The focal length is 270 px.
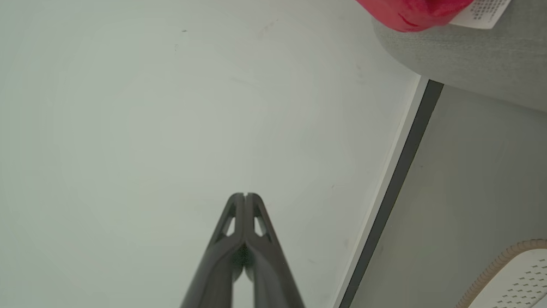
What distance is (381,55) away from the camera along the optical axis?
2.071 feet

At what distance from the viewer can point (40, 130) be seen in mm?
568

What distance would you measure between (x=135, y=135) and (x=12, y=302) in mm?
783

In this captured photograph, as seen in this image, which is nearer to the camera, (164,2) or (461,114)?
(164,2)

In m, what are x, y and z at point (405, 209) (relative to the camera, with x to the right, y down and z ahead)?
(0.361, 0.153, 0.752)

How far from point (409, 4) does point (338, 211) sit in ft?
2.176

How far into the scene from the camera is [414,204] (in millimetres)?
720

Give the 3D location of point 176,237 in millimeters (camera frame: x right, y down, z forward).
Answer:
(-283, 242, 739)

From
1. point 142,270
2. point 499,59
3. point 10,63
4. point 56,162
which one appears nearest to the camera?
point 499,59

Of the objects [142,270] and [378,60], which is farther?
[142,270]

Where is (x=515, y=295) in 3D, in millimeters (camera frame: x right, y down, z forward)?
(349, 203, 378)

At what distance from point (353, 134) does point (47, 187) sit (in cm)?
79.1

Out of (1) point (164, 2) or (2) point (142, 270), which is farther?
(2) point (142, 270)

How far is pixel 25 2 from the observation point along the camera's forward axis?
0.478 meters

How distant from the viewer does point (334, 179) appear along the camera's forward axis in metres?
0.738

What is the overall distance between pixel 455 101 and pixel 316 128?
1.019 feet

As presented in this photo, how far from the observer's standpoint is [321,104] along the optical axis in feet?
2.145

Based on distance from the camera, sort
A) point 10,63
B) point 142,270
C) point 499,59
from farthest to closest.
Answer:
point 142,270 > point 10,63 > point 499,59

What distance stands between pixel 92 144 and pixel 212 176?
0.967ft

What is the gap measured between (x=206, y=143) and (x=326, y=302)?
0.736 meters

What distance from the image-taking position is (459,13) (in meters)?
0.203

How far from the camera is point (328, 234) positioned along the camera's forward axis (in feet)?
2.672

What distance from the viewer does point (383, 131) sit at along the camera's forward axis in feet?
2.312
